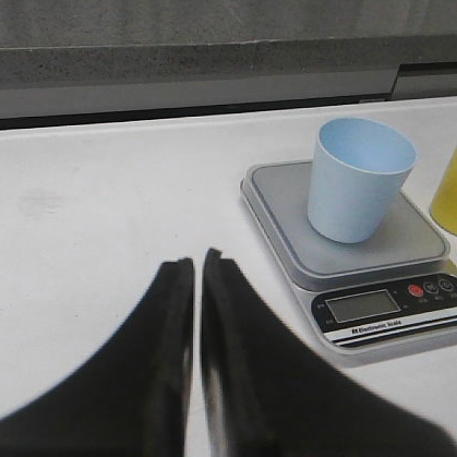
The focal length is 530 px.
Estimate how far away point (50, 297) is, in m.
0.417
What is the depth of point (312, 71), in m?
0.662
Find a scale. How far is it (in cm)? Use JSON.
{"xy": [391, 288], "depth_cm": 42.5}
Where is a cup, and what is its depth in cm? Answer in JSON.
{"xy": [364, 159], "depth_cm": 44.7}
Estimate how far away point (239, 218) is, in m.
0.511
